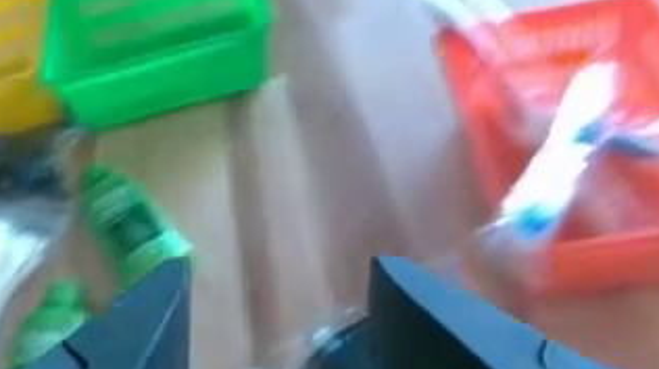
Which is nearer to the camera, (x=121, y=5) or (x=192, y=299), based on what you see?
(x=192, y=299)

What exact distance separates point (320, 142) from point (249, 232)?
0.244 ft

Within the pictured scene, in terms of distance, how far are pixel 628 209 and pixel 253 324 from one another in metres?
0.183

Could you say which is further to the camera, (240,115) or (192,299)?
(240,115)

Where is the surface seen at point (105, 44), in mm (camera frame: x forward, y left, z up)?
(486, 169, 105)

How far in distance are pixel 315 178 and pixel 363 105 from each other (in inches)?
2.54

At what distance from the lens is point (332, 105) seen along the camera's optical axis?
42.9cm

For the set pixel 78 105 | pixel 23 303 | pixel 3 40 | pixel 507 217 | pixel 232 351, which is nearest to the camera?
pixel 507 217

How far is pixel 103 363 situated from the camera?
0.066 metres

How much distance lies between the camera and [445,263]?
344mm

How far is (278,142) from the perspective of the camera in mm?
413

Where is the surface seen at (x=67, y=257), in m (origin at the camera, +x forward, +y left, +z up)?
(0.371, 0.150, -0.042)

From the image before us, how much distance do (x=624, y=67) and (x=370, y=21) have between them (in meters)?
0.169

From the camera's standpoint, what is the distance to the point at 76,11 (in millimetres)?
466

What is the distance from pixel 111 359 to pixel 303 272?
0.934 feet

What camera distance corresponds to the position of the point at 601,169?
340mm

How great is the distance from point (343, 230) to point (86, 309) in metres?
0.143

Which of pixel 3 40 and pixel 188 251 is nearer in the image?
pixel 188 251

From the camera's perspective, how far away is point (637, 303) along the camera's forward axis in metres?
0.321

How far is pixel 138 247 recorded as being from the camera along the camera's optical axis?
0.346m

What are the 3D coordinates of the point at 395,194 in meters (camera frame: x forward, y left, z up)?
(0.377, -0.034, -0.005)

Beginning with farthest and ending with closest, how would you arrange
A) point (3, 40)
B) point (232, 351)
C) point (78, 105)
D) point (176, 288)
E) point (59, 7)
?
point (3, 40), point (59, 7), point (78, 105), point (232, 351), point (176, 288)

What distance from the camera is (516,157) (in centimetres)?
35.8
